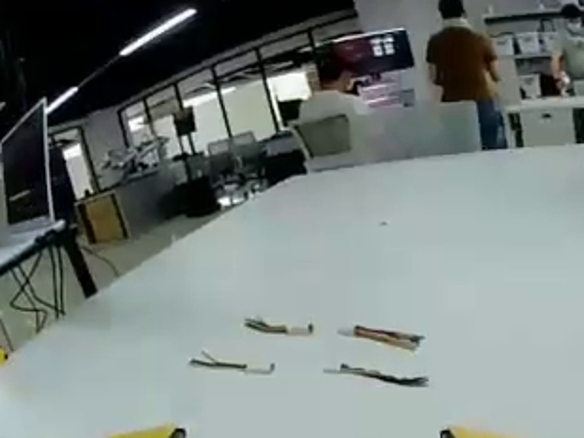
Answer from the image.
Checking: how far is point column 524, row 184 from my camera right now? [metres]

0.68

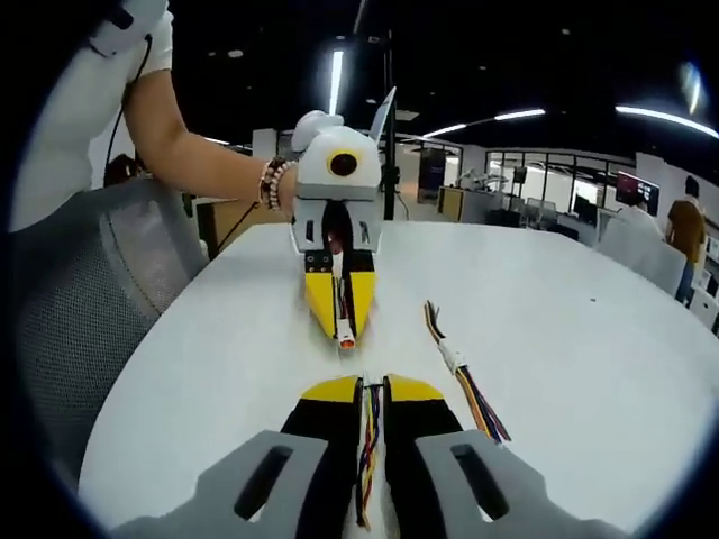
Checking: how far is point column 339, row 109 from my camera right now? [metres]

4.42

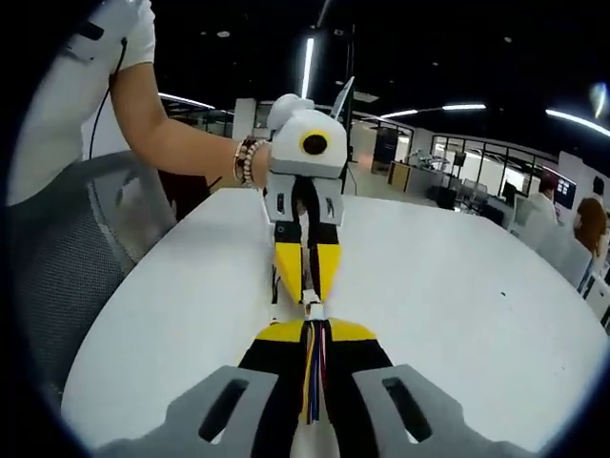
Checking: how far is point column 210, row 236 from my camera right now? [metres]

0.31

